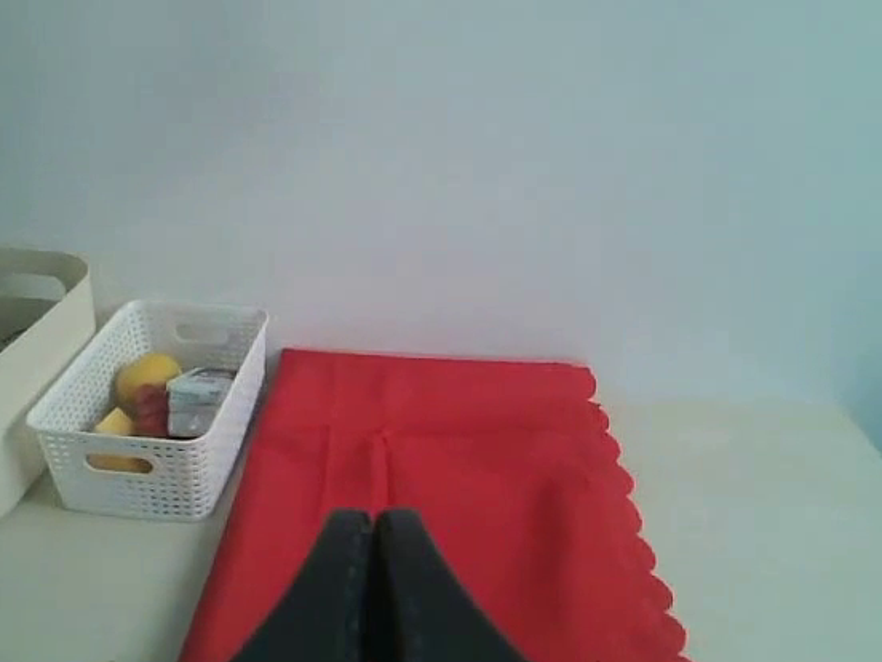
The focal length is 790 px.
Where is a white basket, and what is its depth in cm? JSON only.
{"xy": [213, 338], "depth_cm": 79.1}
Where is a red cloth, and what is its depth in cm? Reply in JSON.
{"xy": [504, 451], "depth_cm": 69.2}
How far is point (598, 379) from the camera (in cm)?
78.7
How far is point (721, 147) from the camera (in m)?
0.65
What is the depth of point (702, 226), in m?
0.69
